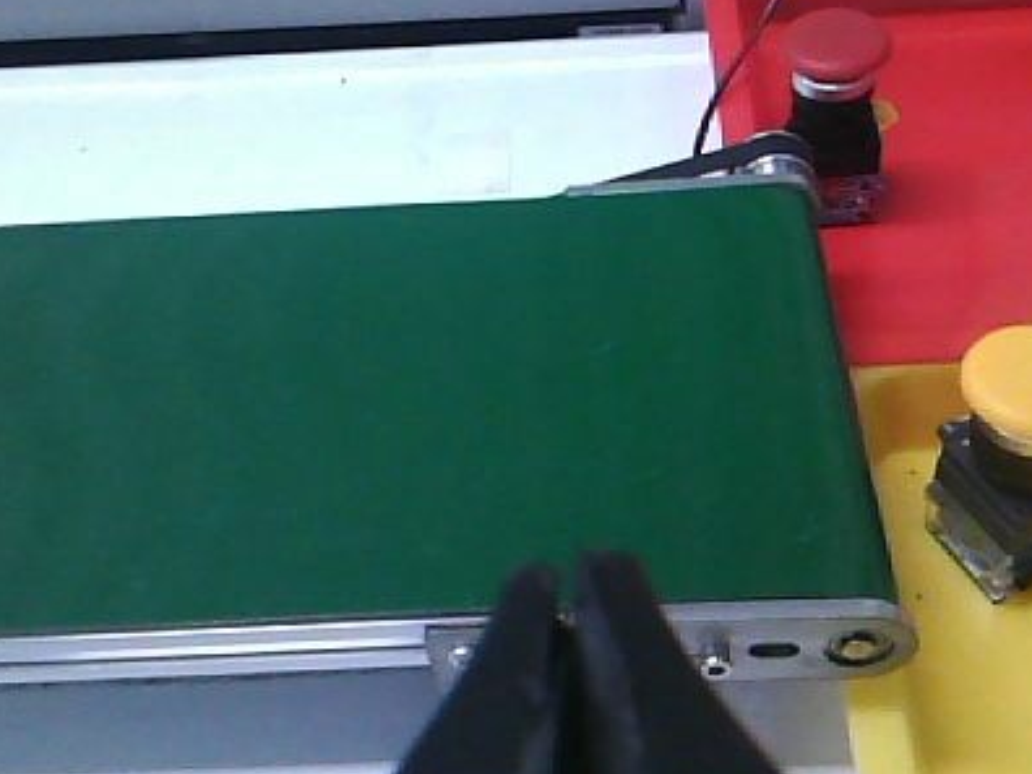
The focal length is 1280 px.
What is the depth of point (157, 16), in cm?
59.3
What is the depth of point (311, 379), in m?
0.358
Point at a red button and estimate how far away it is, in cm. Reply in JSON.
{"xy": [837, 43], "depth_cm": 43.8}
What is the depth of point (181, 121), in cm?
56.9
